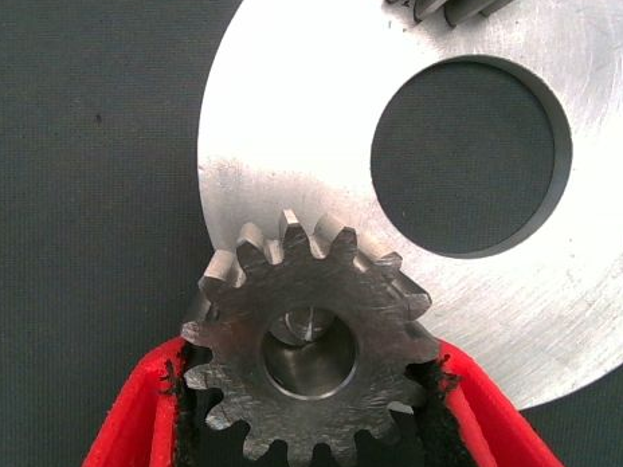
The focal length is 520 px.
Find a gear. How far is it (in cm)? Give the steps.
Location: (316, 385)
Opposite edges: (245, 454), (366, 243)
Apparent size = √((366 - 245)² + (454 - 243)²) = 243 px
True size ≈ 4.0 cm
Distance from the camera = focal length · true size / apparent size = 520 · 4.0 / 243 = 8.6 cm
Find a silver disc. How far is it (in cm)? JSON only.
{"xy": [555, 305], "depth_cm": 13.2}
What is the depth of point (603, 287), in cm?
13.1
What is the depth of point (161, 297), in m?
0.14
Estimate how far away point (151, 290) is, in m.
0.14
